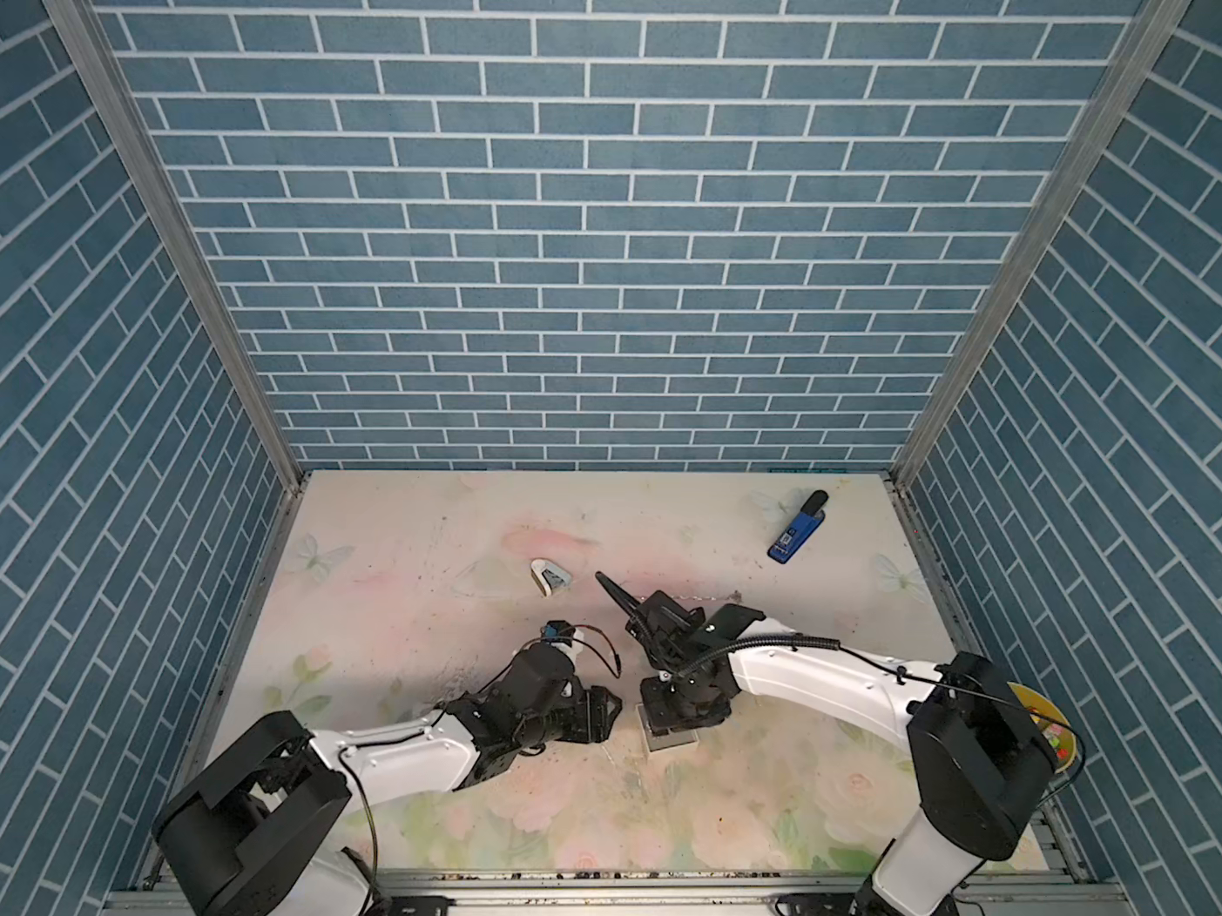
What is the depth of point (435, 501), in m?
1.201
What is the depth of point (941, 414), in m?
1.151
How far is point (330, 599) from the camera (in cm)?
106.4
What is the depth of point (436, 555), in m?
1.117
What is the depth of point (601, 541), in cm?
114.2
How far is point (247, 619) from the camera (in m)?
1.088
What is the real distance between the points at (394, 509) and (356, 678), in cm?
34.3
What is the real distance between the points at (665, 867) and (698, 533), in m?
0.555
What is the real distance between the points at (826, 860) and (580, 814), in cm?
31.5
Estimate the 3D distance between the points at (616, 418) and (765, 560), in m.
0.368
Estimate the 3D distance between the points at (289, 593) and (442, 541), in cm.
26.5
